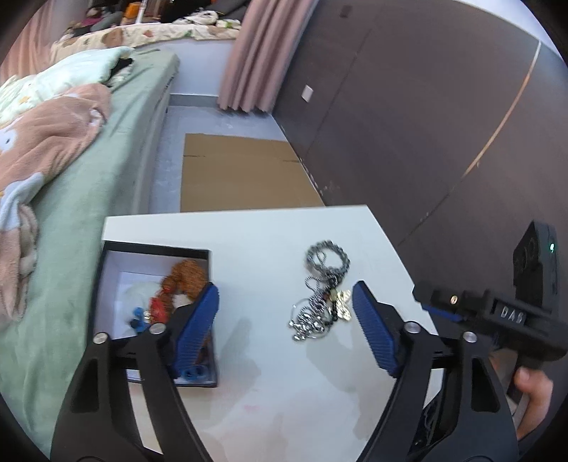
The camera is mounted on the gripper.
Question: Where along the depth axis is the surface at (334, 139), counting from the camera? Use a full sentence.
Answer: From the lens, the surface at (334, 139) is about 101.3 cm away.

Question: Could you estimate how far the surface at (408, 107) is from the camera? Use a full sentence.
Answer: The photo places the surface at (408, 107) at a depth of 61.7 cm.

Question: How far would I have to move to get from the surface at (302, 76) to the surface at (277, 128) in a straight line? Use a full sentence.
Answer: The actual distance between the surface at (302, 76) and the surface at (277, 128) is close to 44.8 cm.

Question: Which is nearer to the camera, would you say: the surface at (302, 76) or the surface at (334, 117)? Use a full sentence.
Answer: Measured from the camera, the closer of the surface at (302, 76) and the surface at (334, 117) is the surface at (334, 117).

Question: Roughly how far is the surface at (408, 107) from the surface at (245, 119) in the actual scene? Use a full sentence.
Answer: From the surface at (408, 107) to the surface at (245, 119) it is 119.4 cm.

